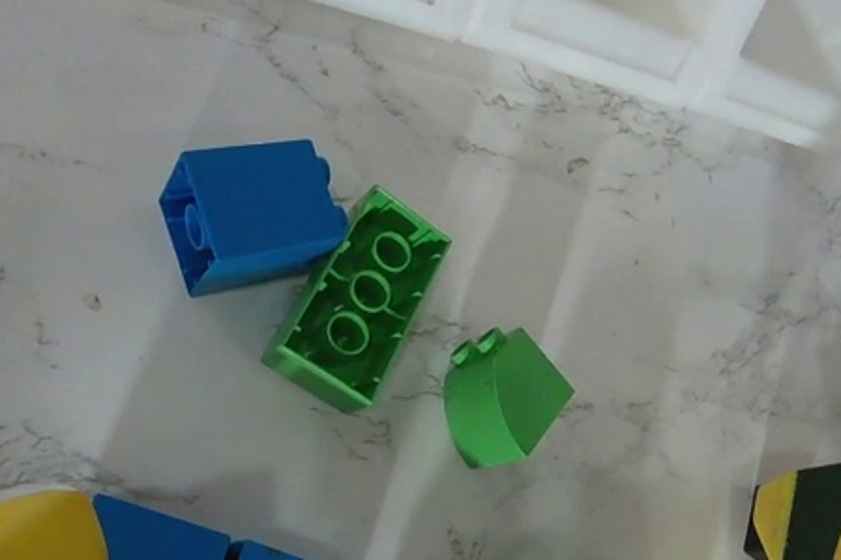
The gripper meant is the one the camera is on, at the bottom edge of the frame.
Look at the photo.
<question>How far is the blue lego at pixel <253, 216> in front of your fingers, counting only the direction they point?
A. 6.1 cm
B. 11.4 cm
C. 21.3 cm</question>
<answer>B</answer>
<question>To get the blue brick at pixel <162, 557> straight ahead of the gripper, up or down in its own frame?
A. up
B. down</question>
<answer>B</answer>
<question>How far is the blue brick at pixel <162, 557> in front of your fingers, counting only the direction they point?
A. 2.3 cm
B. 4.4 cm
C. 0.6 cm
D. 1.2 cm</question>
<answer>B</answer>
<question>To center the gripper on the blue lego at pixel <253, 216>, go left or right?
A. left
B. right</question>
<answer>A</answer>
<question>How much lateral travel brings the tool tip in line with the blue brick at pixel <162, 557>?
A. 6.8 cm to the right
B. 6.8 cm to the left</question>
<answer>B</answer>
